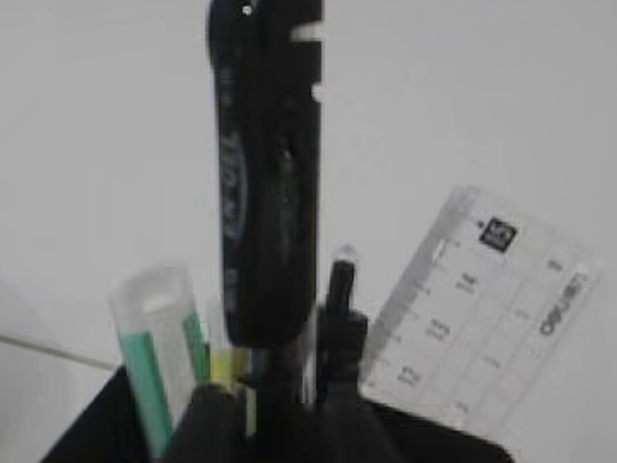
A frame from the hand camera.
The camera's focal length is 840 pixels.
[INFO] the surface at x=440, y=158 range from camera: 42.1 cm
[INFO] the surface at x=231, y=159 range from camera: 10.0 cm
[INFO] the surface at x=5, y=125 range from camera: 43.9 cm
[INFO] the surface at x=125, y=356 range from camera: 15.6 cm
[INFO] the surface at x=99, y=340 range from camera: 31.1 cm
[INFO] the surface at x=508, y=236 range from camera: 14.1 cm
